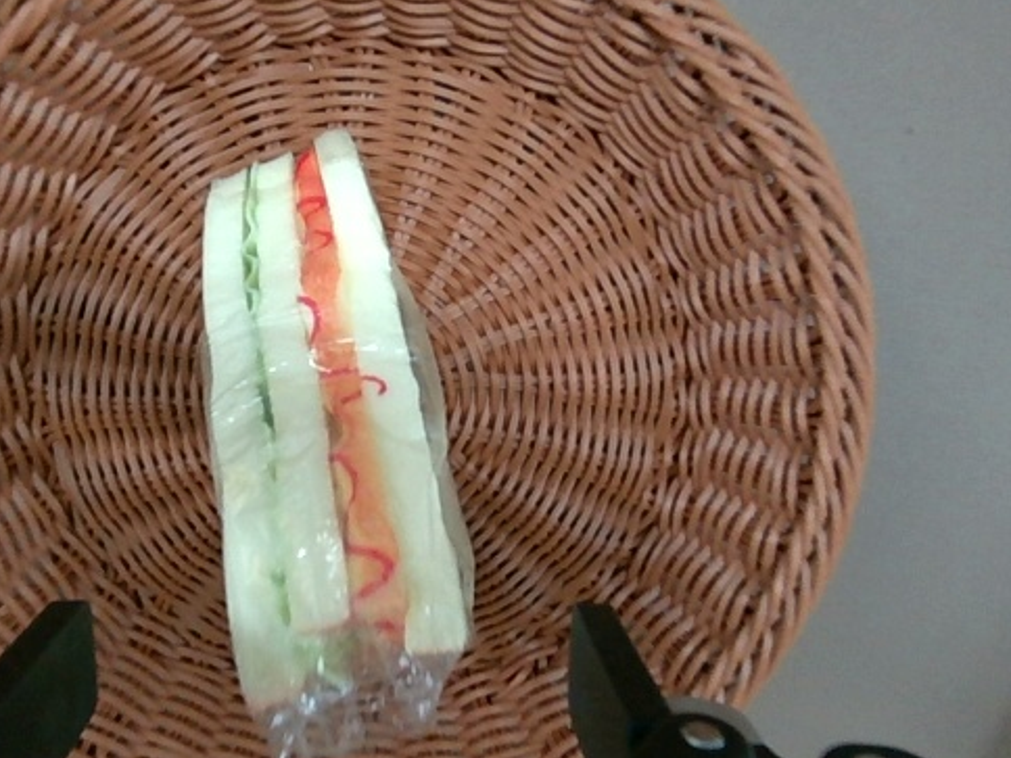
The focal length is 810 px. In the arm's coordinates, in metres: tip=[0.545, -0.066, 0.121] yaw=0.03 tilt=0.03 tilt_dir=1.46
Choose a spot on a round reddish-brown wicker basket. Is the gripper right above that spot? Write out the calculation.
Round reddish-brown wicker basket: pixel (617, 216)
Spot straight below the gripper: (338, 616)
Error right in the image ≈ 0.085 m
Error up in the image ≈ 0.084 m
Image right, in the arm's axes = (cos(yaw), sin(yaw)) = (cos(0.03), sin(0.03)) = (1.000, 0.030)
Image up, in the arm's axes = (-sin(yaw), cos(yaw)) = (-0.030, 1.000)
Move = error right × image right + error up × image up = 0.085 × (1.000, 0.030) + 0.084 × (-0.030, 1.000) = (0.082, 0.087) m
New position = tip + move = (0.545, -0.066) + (0.082, 0.087) = (0.627, 0.021) m
Length of the move = √(0.082² + 0.087²) = 0.120 m
Lined up (within 0.02 m)? 0.120 ≥ 0.02, so no
